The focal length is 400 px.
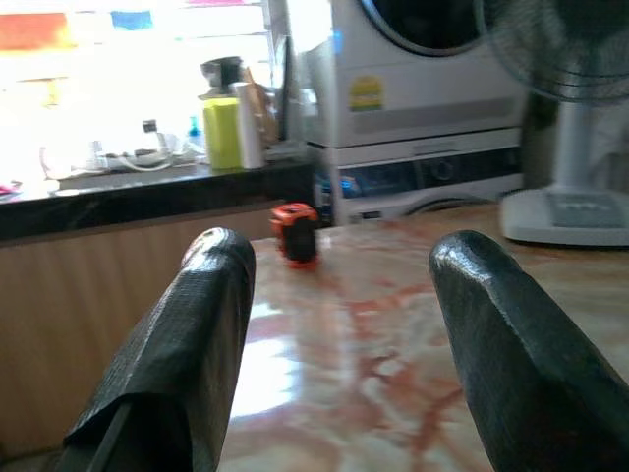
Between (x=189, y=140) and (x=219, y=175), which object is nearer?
(x=219, y=175)

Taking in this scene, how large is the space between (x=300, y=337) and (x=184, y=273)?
38.7 centimetres

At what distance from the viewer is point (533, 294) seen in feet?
0.23

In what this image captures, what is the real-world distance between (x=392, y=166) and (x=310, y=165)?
0.23m

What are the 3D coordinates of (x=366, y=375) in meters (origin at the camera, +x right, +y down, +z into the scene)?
(0.044, 0.134, 0.380)

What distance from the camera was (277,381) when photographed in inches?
15.15

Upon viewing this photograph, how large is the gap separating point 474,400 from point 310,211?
580 mm

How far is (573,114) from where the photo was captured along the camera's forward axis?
68.7 centimetres

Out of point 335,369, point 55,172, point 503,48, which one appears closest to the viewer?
point 335,369

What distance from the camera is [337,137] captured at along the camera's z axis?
3.331ft

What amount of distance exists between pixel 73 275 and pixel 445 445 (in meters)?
1.09

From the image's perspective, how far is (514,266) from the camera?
82mm

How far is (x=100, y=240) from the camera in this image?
106.0 cm

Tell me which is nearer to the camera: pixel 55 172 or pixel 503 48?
pixel 503 48

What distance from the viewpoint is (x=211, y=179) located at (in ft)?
3.52

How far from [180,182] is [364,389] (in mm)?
857

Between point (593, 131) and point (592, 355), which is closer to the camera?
point (592, 355)

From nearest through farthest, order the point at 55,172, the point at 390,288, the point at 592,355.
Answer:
the point at 592,355
the point at 390,288
the point at 55,172

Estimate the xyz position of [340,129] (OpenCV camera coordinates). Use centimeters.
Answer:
(5.2, -26.5, 100.6)

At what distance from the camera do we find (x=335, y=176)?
41.89 inches

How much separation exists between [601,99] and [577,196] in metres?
0.17

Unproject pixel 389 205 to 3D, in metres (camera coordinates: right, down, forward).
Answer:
(0.184, -0.078, 1.055)

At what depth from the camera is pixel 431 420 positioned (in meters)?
0.32
